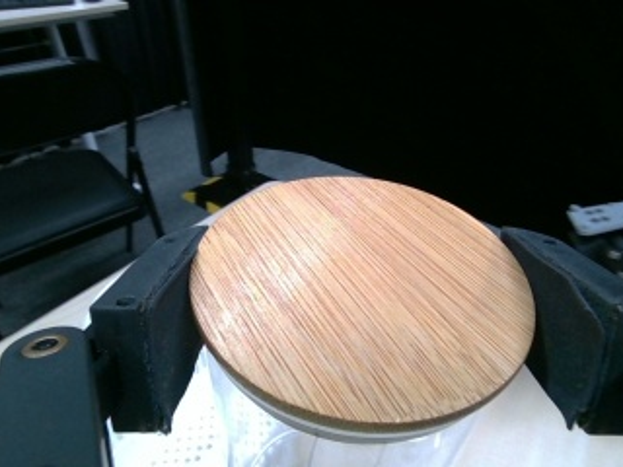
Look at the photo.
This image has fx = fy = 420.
Estimate how far from the lens the lid near (363, 300) is. Tell me briefly.
Around 7.1 centimetres.
Estimate how far from the lens the point at (143, 69) is. Tell me briefly.
Around 238.1 centimetres.
Estimate how far from the lens the point at (409, 382) is. Tell me briefly.
Around 5.9 centimetres.
Estimate how far from the lens the point at (115, 148) is. Tell me briefly.
Around 213.9 centimetres.
Estimate how far from the lens the point at (366, 353) is. Tell me briefly.
Around 6.2 centimetres.
Estimate how far from the lens the point at (141, 201) is. Tell me briefly.
Around 103.1 centimetres.
Depth of the point at (92, 263) from the viewer? Tell me briefly.
Estimated at 145.8 centimetres.
